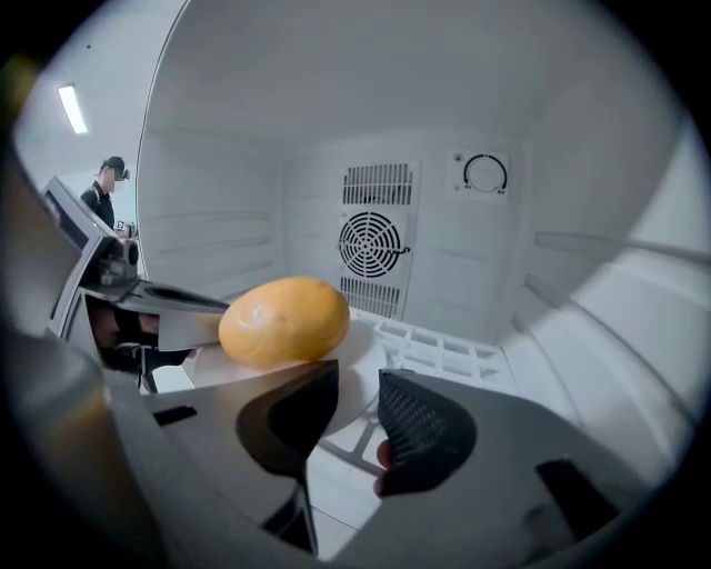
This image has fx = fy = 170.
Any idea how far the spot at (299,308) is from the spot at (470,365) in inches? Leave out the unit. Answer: 6.1
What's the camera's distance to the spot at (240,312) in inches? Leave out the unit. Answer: 3.9
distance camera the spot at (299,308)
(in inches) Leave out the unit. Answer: 3.8
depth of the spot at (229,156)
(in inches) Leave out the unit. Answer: 6.2
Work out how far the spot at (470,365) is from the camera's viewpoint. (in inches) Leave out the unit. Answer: 5.0
